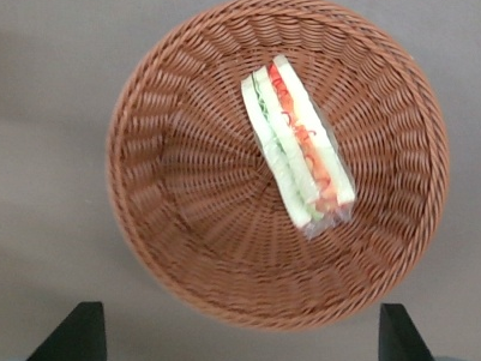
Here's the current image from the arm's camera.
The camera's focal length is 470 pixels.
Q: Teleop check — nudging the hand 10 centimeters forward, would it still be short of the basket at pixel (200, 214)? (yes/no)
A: yes
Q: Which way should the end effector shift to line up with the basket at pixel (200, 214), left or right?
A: Pretty sure it's left.
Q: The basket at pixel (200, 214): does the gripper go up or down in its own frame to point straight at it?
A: The gripper should go down.
